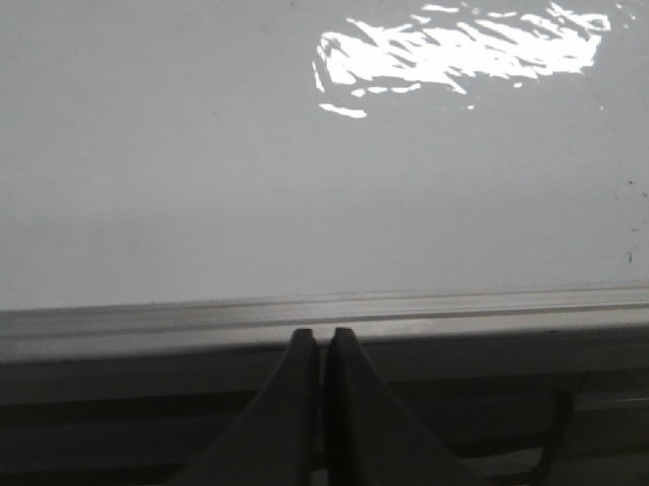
### Which one's further back, the point at column 268, row 465 or the point at column 476, row 180?
point at column 476, row 180

### How far is the edge strip at column 325, row 315 from me, looking through this camera in m?
0.19

### Guess how far the point at column 257, row 100 is from the lens. (in m)
0.21

